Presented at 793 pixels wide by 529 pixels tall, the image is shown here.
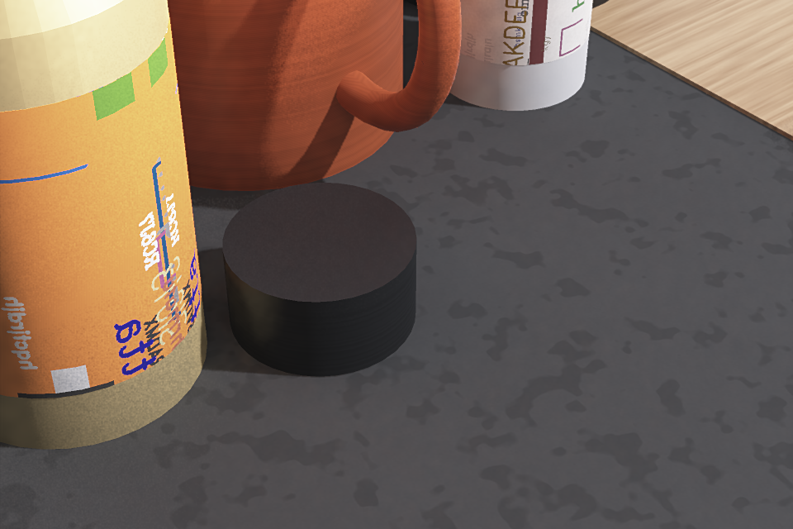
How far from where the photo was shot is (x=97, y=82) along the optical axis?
0.789ft

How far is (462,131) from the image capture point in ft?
1.25

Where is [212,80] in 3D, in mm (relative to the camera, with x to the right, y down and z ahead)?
(-46, -46, 339)

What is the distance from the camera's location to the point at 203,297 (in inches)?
12.82

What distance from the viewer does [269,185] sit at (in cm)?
35.9

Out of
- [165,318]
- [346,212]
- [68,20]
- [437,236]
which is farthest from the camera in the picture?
[437,236]

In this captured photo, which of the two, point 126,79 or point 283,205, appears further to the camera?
point 283,205

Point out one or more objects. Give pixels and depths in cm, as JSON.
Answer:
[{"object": "cap", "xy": [320, 278], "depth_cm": 29.7}]

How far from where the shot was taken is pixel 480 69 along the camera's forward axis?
384mm

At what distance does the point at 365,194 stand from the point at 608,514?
9.5 centimetres

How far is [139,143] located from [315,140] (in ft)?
0.34

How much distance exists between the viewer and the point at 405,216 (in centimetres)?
31.4

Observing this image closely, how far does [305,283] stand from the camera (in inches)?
11.63

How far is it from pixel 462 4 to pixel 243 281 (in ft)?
0.40

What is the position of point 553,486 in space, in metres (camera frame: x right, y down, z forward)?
(0.032, 0.045, 0.279)

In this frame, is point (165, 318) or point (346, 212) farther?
point (346, 212)

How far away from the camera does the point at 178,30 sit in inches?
13.06

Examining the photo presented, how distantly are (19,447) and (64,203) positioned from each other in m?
0.07
